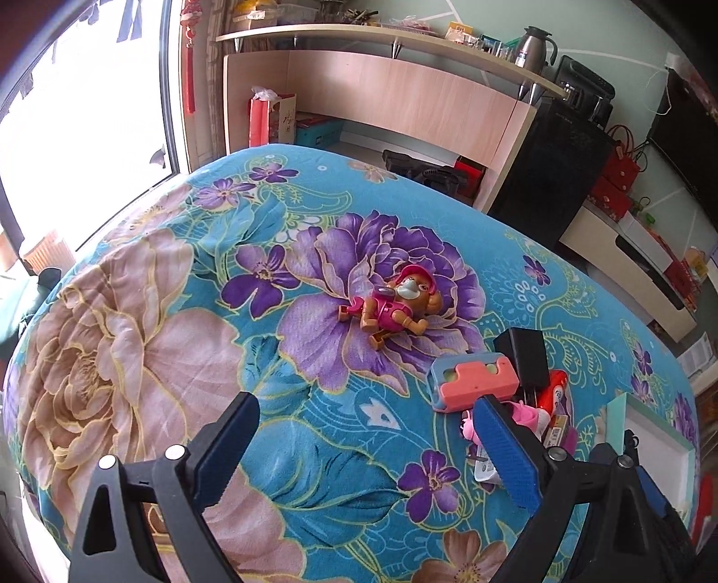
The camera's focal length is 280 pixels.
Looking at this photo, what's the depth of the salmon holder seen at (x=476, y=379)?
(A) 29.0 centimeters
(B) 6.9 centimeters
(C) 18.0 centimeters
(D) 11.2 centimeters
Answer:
C
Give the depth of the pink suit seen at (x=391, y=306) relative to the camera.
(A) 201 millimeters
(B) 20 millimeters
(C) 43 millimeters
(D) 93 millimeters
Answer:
A
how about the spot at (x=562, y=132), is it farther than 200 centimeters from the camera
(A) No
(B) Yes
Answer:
A
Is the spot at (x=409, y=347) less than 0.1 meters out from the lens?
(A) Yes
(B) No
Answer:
B
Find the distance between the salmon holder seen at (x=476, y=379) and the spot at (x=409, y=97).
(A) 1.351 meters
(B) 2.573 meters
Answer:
A
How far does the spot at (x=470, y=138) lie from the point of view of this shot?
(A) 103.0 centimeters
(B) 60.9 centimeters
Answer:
A
